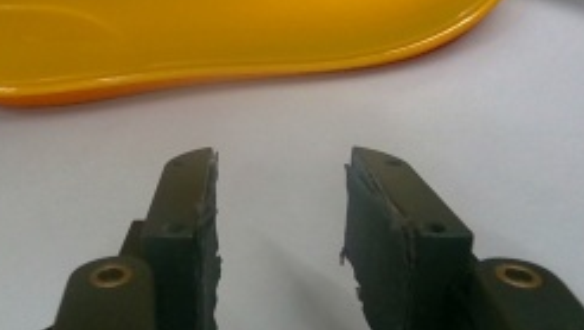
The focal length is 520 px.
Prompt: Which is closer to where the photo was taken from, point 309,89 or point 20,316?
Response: point 20,316

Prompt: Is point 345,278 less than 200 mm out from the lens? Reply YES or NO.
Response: YES

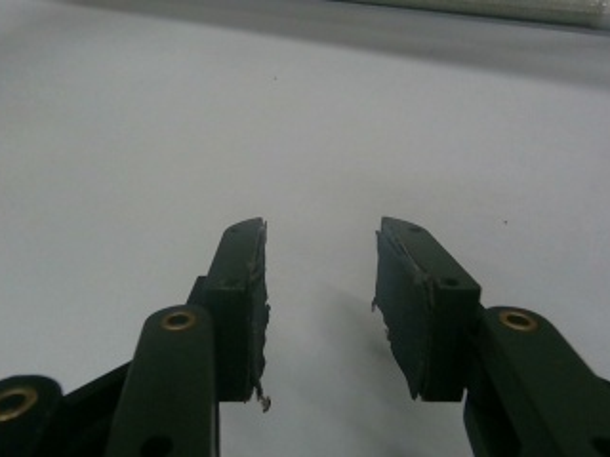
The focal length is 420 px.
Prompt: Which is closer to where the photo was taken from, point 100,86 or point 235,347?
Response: point 235,347

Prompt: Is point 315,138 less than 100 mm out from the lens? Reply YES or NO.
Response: NO

